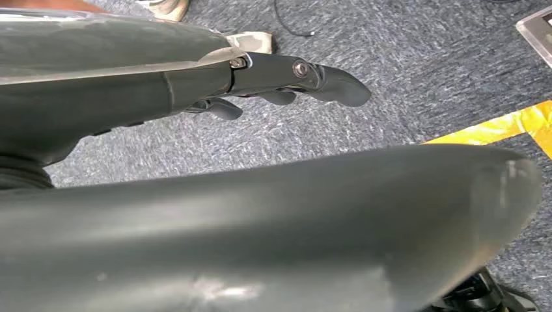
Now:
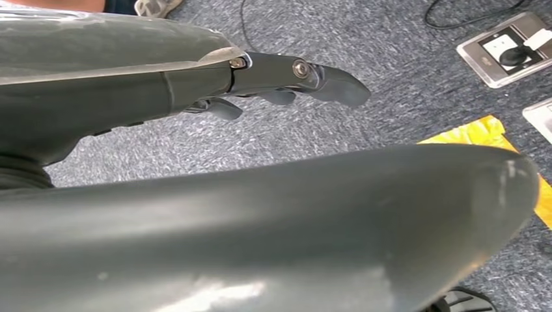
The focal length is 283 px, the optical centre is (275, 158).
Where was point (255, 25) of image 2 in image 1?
[287, 1]
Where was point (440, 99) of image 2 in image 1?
[491, 81]
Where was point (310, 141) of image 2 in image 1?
[342, 126]
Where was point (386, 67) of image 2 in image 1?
[431, 46]
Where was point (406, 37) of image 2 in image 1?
[457, 12]
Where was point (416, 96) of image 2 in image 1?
[464, 79]
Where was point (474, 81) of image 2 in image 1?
[534, 62]
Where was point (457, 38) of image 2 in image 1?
[518, 12]
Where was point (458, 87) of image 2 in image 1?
[514, 68]
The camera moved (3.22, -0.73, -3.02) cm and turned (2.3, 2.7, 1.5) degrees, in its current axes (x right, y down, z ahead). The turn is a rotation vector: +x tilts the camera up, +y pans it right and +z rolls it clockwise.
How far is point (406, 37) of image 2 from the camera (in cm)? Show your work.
Same point in image 1: (457, 12)
Lens distortion: small
Corrected for the turn = (457, 12) rotated by (-2.3, -2.7, -1.5) degrees = (432, 26)
Parallax in x = 432 - 406 = 26 px
Pixels from centre = 432 - 275 = 157 px
Depth = (focal length * move right - pixels from centre * move ahead) / parallax = (283 * 3.22 - 157 * (-3.02)) / 26 = (911.26 - (-474.14)) / 26 = 1385.4 / 26 = 53.3 cm
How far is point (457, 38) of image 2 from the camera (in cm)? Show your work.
Same point in image 1: (518, 12)
Lens distortion: small
Corrected for the turn = (518, 12) rotated by (-2.3, -2.7, -1.5) degrees = (488, 25)
Parallax in x = 488 - 457 = 31 px
Pixels from centre = 488 - 275 = 213 px
Depth = (focal length * move right - pixels from centre * move ahead) / parallax = (283 * 3.22 - 213 * (-3.02)) / 31 = (911.26 - (-643.26)) / 31 = 1554.52 / 31 = 50.1 cm
